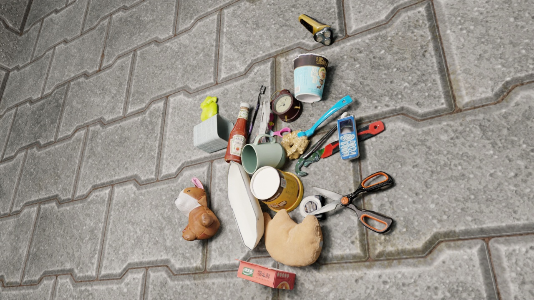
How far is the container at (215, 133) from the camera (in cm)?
126.9
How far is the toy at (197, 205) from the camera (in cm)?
118.5
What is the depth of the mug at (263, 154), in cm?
108.5
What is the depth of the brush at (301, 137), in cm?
108.9
